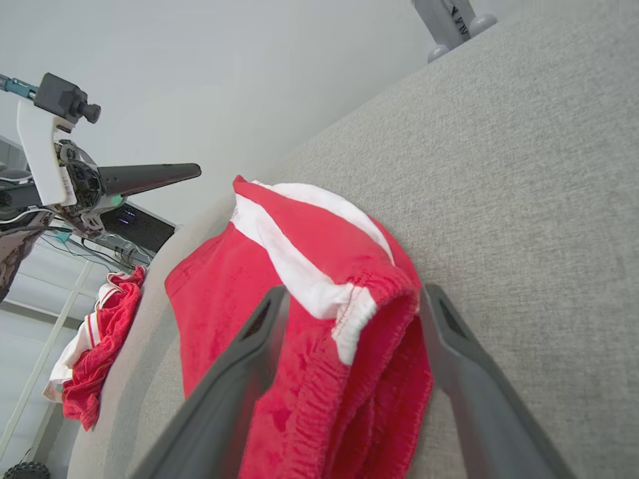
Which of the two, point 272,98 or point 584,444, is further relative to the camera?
point 272,98

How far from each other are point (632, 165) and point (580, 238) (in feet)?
0.117

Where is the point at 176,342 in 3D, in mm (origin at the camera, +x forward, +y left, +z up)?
(337, 144, -104)

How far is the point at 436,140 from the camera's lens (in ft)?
0.689

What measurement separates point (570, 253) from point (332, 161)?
22.0 centimetres

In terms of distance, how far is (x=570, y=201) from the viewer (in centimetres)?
12.4

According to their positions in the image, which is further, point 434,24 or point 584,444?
point 434,24

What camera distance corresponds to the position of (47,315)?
218.8cm

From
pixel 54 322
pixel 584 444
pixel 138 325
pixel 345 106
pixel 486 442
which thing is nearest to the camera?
pixel 486 442

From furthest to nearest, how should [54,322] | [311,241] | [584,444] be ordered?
[54,322]
[311,241]
[584,444]

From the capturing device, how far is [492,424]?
0.187ft

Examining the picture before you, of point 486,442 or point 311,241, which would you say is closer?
point 486,442

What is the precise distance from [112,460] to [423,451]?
36.0 centimetres

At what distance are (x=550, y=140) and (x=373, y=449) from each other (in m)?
0.159

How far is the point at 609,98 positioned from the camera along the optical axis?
0.451ft

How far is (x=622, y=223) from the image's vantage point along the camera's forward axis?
0.107m

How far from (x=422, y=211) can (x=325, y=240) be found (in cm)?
5.8

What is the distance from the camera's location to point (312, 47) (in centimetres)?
57.2

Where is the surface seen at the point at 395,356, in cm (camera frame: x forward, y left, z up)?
(12.9, -3.1, -4.8)

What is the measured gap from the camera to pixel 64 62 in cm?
70.4

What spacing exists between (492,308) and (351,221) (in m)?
0.103

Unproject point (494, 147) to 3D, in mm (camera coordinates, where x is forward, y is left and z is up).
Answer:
(170, -93, 49)

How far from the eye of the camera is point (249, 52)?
605 mm
